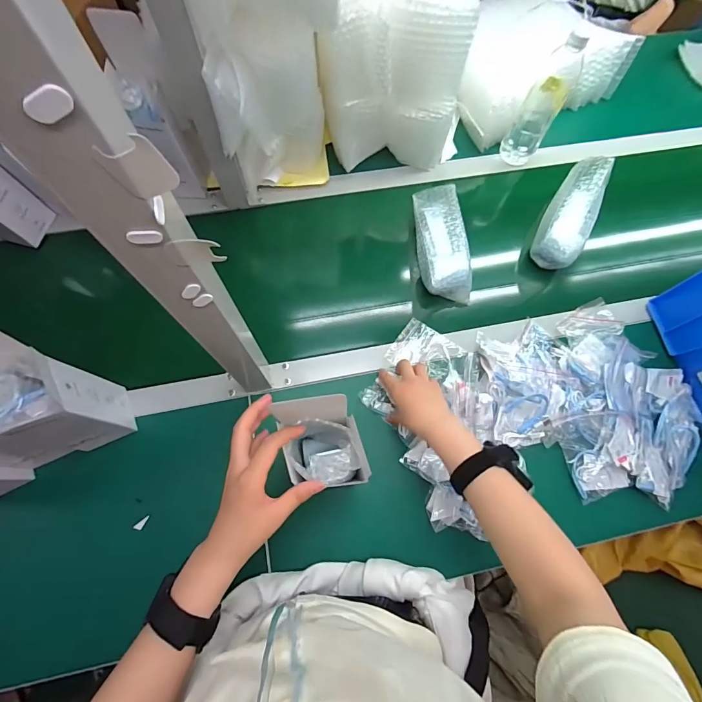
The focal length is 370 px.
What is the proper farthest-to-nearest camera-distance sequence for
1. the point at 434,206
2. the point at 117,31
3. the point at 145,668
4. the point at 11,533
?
1. the point at 11,533
2. the point at 434,206
3. the point at 117,31
4. the point at 145,668

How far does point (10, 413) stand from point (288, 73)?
0.54m

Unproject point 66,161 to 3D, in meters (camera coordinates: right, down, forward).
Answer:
(-0.122, -0.081, 0.160)

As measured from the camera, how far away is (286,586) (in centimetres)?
44.6

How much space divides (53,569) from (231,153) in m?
0.89

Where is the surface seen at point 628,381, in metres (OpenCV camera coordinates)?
(0.409, 0.044, 0.552)

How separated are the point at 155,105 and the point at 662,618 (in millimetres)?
1838

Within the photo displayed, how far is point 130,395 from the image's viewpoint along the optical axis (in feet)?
1.84

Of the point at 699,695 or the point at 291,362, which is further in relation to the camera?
the point at 699,695

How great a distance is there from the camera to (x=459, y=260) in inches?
23.72

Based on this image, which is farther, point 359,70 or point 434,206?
point 434,206

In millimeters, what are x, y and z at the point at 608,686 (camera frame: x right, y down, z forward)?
(141, 184, 205)

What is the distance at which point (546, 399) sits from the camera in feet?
1.80

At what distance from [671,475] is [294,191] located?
74.8 cm

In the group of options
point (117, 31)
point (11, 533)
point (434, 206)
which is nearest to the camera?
point (117, 31)

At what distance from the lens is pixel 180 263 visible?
0.24 meters

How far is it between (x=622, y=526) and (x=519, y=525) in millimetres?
292

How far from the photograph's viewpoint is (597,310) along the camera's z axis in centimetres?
60.5

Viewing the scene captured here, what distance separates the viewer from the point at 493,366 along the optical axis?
1.884ft

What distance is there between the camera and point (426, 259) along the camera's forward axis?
59.7 cm

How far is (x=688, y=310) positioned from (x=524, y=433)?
32.0 cm

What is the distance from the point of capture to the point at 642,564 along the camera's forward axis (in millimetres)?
1137

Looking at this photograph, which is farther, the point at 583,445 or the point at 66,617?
the point at 66,617
